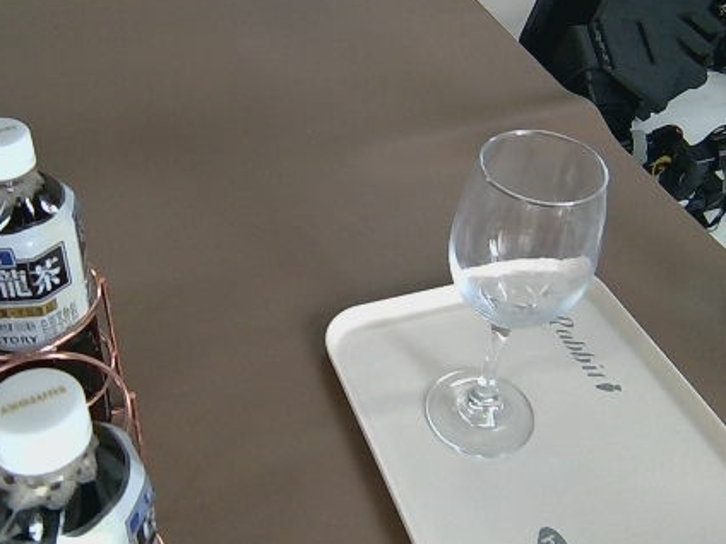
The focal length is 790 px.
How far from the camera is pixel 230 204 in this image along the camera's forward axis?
0.672 metres

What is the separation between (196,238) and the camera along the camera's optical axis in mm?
637

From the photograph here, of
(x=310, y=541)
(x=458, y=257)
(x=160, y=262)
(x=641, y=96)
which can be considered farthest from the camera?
(x=641, y=96)

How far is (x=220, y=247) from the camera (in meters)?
0.630

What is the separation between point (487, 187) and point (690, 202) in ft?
1.717

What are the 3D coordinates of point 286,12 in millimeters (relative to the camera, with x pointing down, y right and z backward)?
(-315, -93, -952)

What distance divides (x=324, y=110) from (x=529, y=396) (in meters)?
0.384

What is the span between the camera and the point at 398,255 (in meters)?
0.637

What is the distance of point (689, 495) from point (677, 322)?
0.489 ft

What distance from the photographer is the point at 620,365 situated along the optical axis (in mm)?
564

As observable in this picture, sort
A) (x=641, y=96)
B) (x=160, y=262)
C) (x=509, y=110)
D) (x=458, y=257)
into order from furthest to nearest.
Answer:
(x=641, y=96)
(x=509, y=110)
(x=160, y=262)
(x=458, y=257)

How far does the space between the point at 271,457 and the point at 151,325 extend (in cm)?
14.2

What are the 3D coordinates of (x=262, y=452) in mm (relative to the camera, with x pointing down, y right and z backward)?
(112, -62, -493)

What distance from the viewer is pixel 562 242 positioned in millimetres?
387

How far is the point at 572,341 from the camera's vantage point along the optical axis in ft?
1.895

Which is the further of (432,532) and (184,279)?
(184,279)

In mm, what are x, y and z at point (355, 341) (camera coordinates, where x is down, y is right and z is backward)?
(49, -6, -563)

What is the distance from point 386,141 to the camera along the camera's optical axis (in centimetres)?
75.7

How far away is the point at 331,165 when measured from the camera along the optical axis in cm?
72.3

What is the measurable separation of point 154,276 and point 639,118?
66.4 cm

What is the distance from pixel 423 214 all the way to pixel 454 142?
0.117 meters

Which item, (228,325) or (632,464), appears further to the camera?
(228,325)

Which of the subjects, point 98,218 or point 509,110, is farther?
point 509,110
